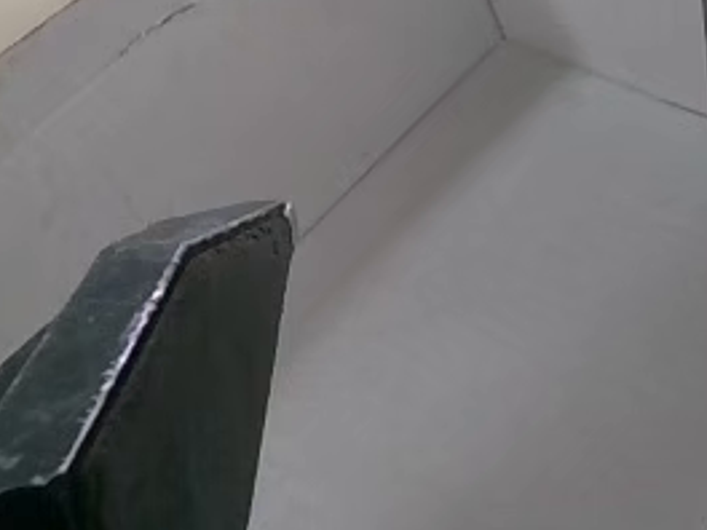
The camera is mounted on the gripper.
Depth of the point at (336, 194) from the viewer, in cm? 26 centimetres
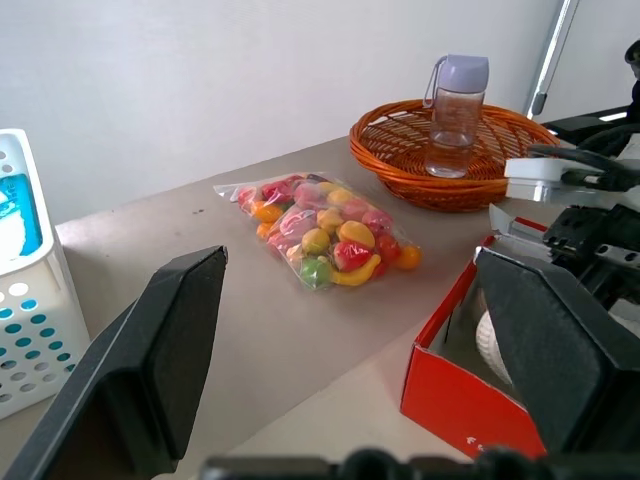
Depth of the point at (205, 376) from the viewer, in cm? 8 centimetres
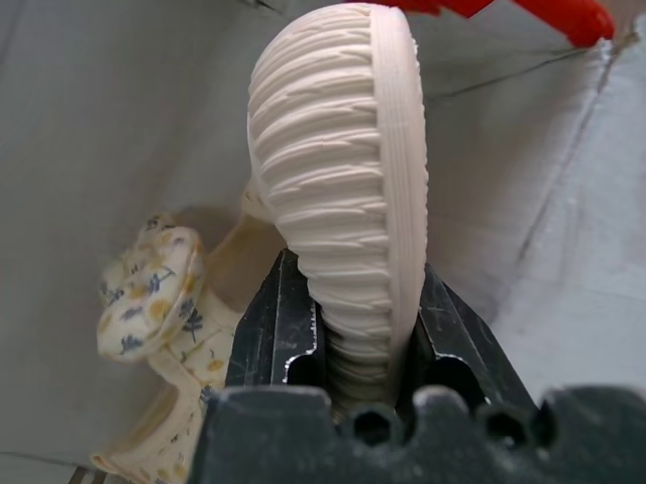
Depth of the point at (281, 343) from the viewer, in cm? 6 centimetres
